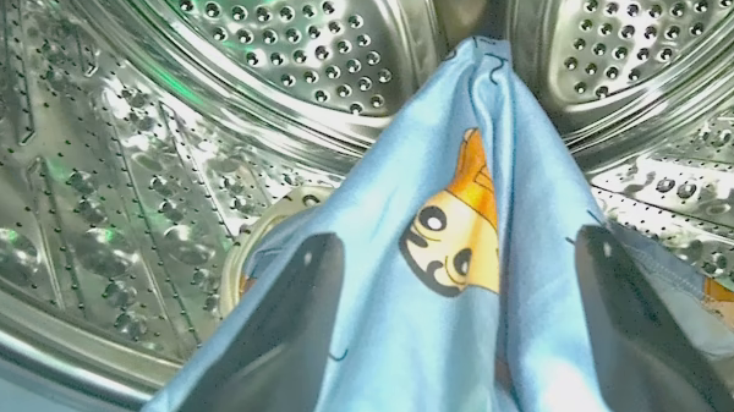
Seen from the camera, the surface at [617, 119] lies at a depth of 414mm.
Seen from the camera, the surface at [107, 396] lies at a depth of 188mm.
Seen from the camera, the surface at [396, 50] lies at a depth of 392mm.
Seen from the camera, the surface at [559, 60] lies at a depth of 390mm.
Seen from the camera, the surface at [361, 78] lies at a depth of 405mm.
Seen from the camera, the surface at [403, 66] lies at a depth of 395mm.
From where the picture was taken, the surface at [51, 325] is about 191mm away.
